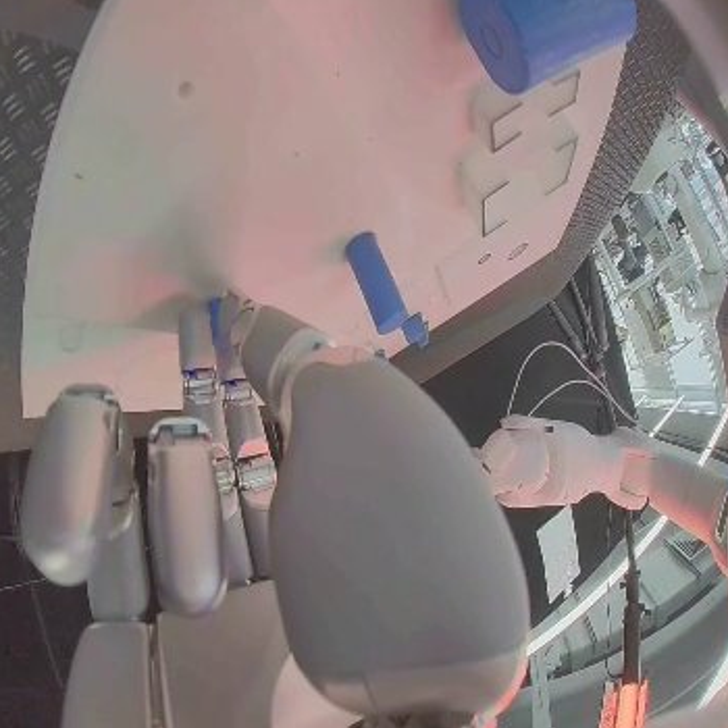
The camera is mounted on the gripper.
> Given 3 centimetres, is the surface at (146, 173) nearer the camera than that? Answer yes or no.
No.
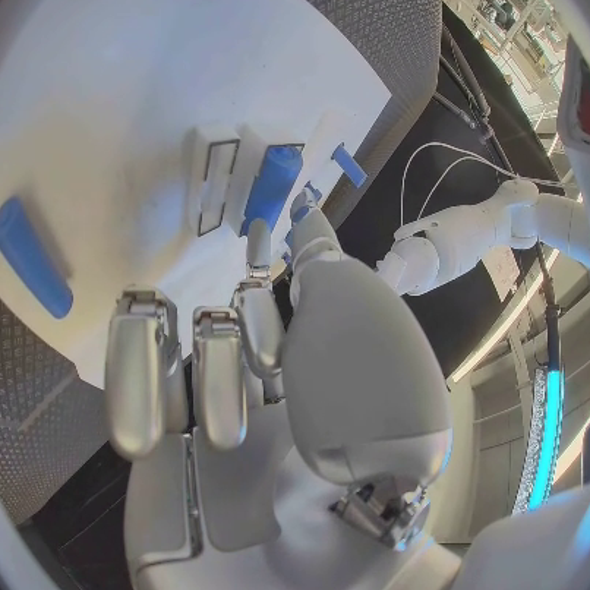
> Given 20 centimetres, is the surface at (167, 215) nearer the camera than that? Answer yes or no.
Yes.
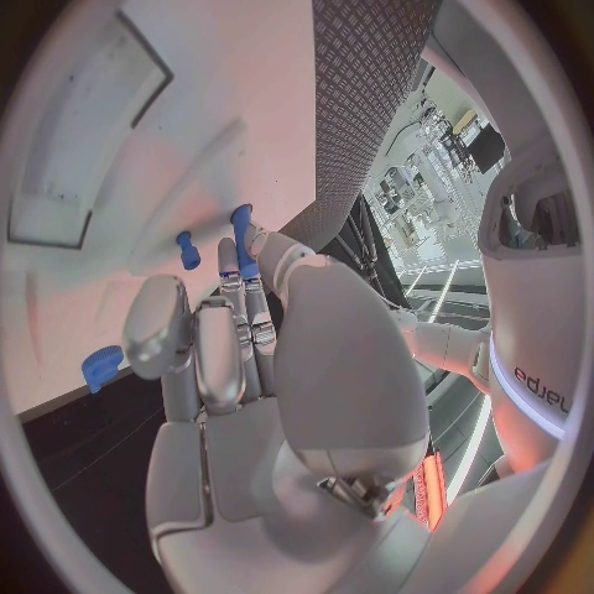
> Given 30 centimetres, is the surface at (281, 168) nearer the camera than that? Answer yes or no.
Yes.
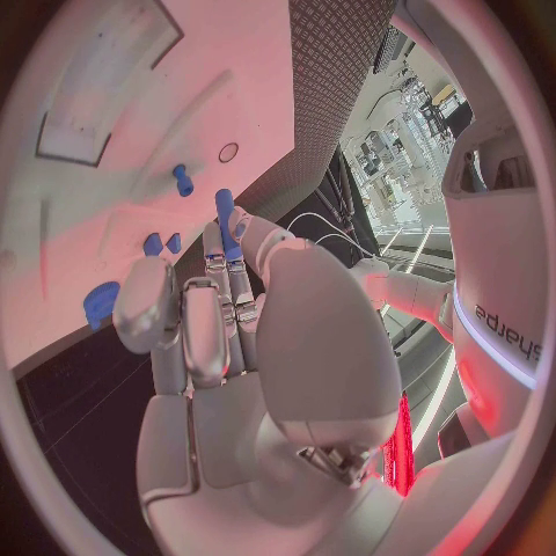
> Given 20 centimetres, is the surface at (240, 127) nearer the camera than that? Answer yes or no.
Yes.
